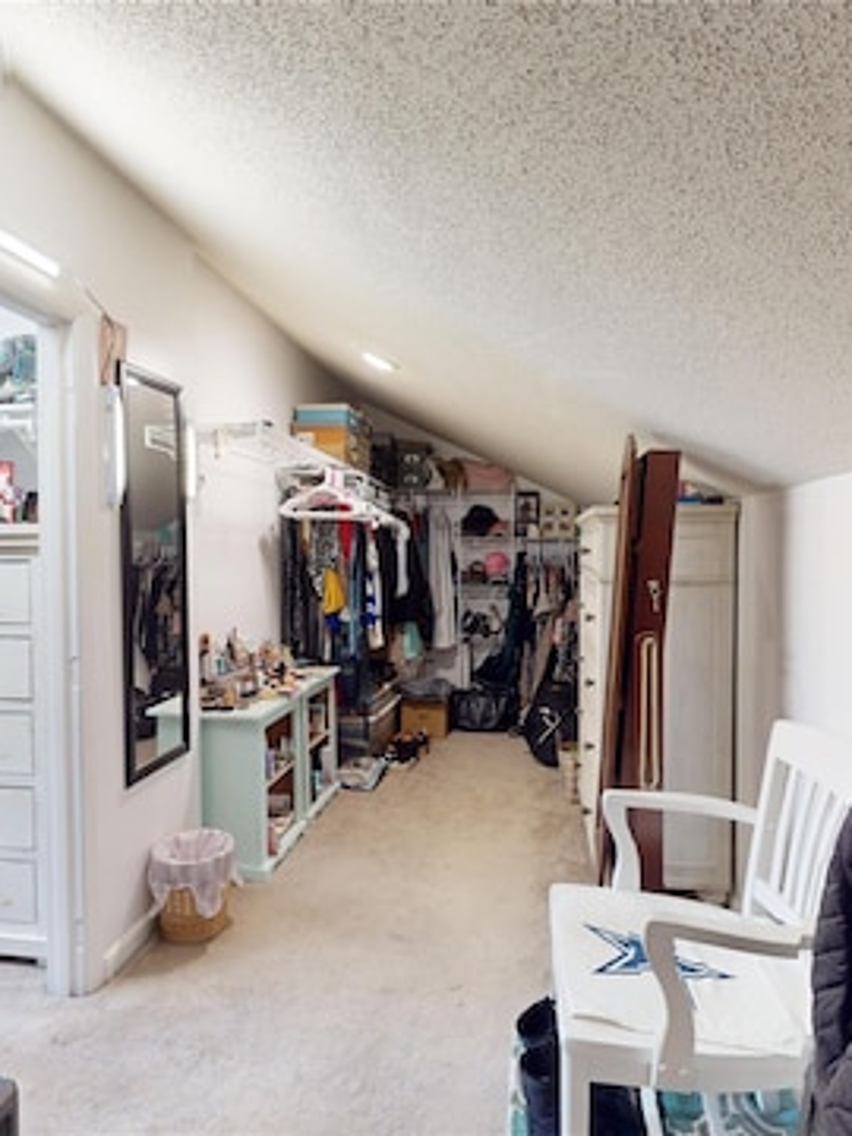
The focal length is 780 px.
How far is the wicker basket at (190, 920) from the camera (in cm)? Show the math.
Edge pixels: (156, 919), (231, 919)
True span ≈ 25.8 cm
Span in pixels = 231 - 156 = 75 px
Distance = focal length × true span / span in pixels = 780 × 25.8 / 75 = 268.3 cm
